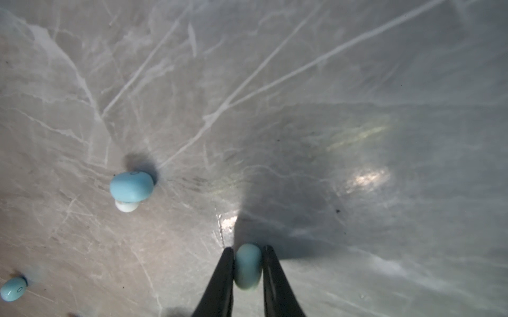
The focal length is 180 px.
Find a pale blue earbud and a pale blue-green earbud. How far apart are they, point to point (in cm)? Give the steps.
Pale blue earbud: pixel (131, 187), depth ≈ 8.9 cm
Pale blue-green earbud: pixel (247, 266), depth ≈ 8.6 cm
Difference across the image ≈ 6.8 cm
Depth difference = 8.9 - 8.6 = 0.3 cm
Straight-line distance = sqrt(difference across the image^2 + depth difference^2) = sqrt(6.8^2 + 0.3^2) = 6.8 cm
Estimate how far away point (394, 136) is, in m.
0.067
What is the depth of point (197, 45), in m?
0.074
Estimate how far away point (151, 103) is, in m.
0.087
